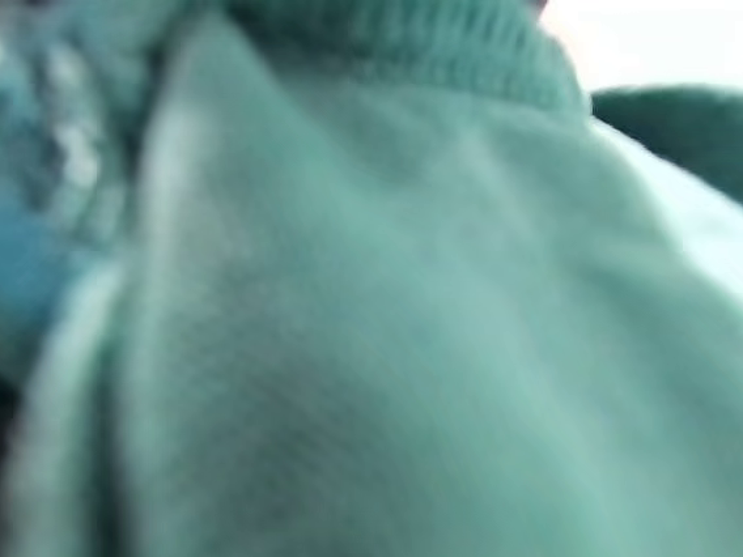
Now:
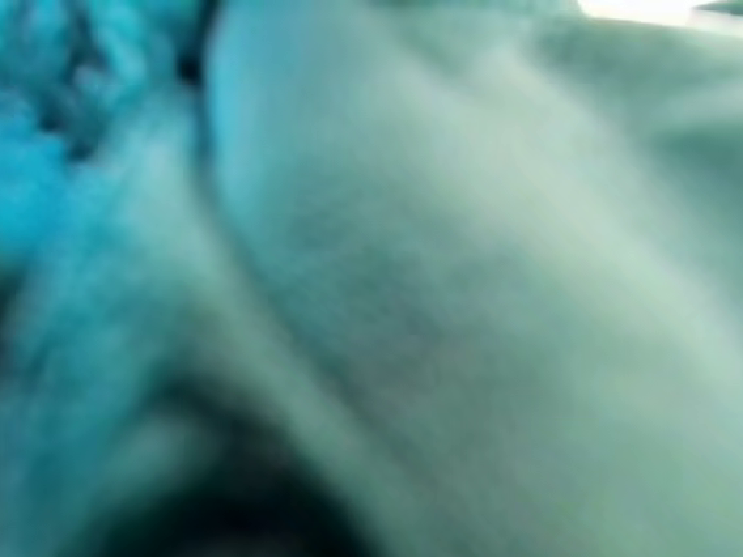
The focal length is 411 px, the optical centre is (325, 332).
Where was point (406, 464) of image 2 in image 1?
out of view
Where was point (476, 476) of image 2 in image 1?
out of view
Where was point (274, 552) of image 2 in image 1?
out of view
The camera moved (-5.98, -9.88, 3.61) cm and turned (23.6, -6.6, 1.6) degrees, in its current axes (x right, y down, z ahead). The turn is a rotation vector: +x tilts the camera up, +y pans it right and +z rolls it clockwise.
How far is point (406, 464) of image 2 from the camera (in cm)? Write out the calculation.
Match in image 1: out of view, so can't triangulate
Depth ≈ 4.6 cm
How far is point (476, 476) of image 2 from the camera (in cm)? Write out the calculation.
Match in image 1: out of view, so can't triangulate
Depth ≈ 4.6 cm
